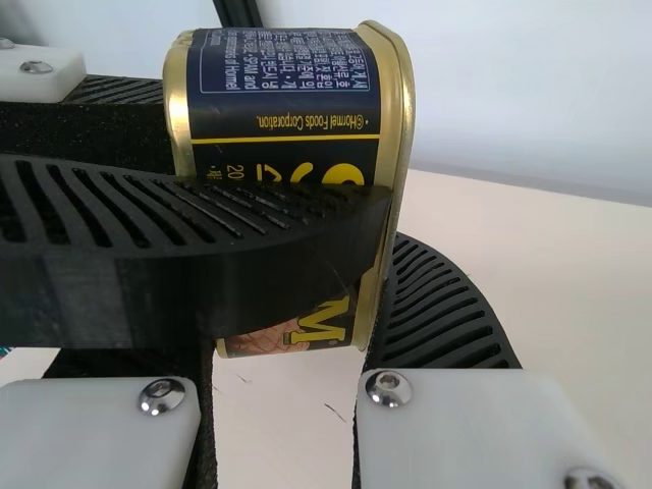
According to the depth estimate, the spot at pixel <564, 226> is 39.6 cm from the camera.
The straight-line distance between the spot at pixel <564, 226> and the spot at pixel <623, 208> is 6.4 cm.
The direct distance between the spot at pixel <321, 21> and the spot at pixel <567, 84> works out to 28.8 cm.
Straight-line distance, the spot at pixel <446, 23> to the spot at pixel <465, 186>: 17.8 cm.
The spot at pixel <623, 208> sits 39.7 cm from the camera.
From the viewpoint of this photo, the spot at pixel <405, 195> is 49.0 cm away.
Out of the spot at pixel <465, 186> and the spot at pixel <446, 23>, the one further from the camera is the spot at pixel <465, 186>.
